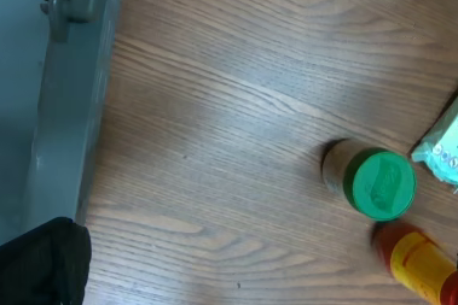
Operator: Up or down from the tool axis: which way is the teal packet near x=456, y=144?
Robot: down
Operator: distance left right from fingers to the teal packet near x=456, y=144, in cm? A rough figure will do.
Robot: 21 right
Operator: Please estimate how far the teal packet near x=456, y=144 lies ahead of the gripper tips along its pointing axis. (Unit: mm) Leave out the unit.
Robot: 307
